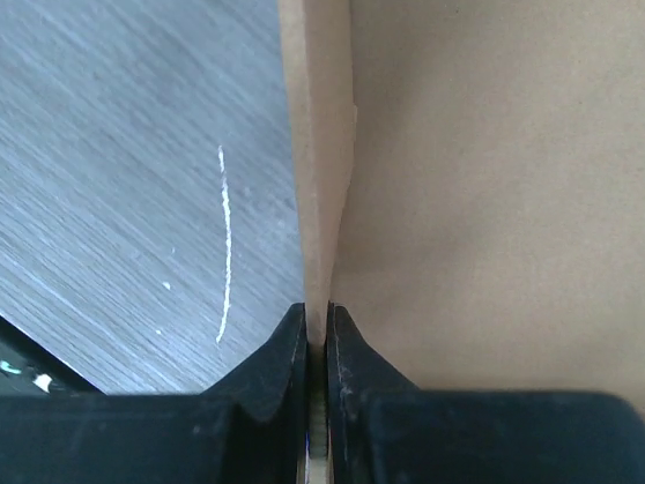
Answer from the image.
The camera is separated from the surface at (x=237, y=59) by 14.9 cm.
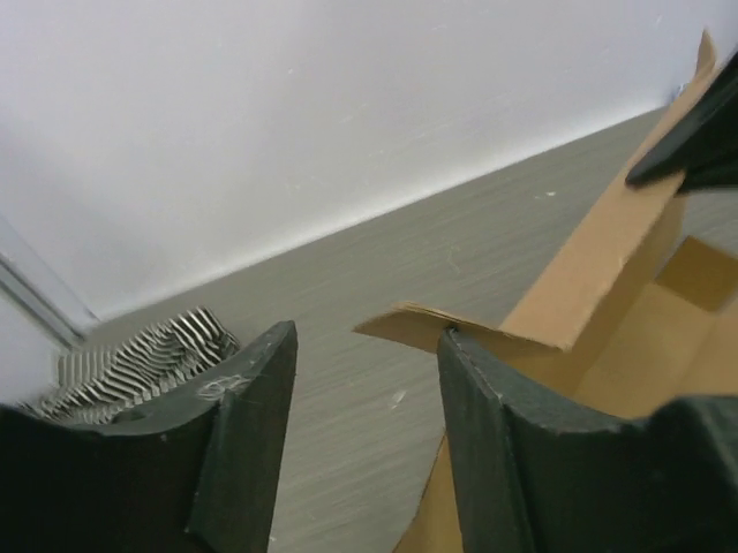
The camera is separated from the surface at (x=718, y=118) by 16.5 cm.
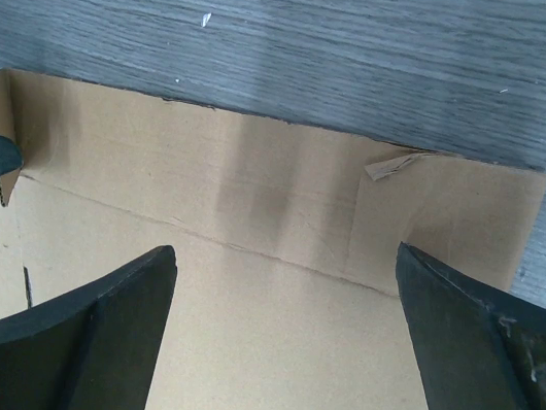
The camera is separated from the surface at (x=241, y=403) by 21.1 cm.
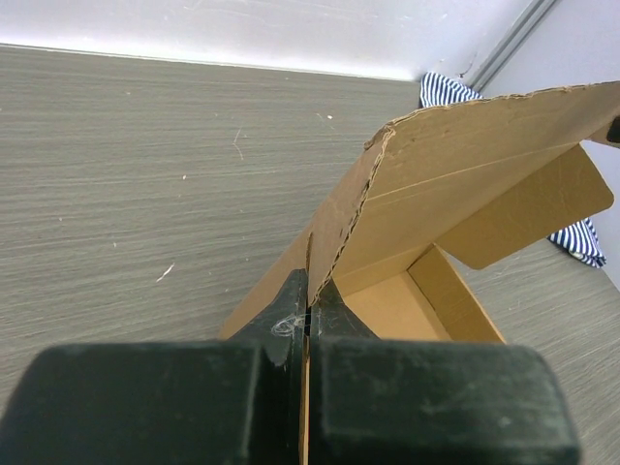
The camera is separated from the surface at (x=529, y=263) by 56.8 cm.
